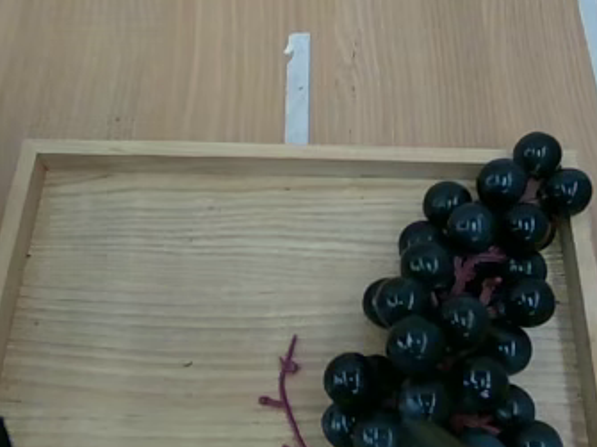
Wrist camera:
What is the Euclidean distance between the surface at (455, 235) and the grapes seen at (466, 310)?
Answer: Approximately 3.8 cm.
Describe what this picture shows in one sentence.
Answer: A bunch of shiny, dark grapes lies along the right side of a shallow wooden tray on a wood-grain surface, with a bare purplish stem beside it.
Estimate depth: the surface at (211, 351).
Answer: Approximately 29.3 cm.
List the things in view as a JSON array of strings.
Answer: ["bunch of grapes", "wooden tray", "bare stem", "strip of tape", "wood-grain surface"]
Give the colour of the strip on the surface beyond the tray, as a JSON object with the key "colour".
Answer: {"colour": "white"}
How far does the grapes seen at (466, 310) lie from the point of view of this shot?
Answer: Approximately 24.8 cm.
